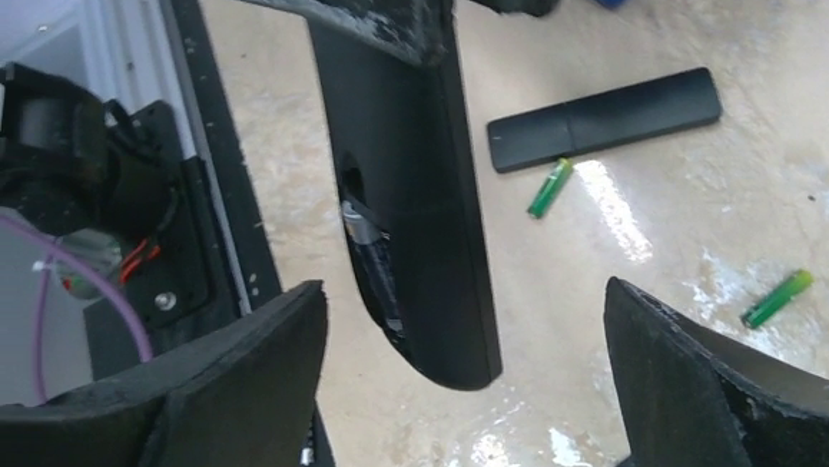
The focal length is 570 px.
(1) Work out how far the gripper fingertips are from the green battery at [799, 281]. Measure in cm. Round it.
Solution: Approximately 25 centimeters.
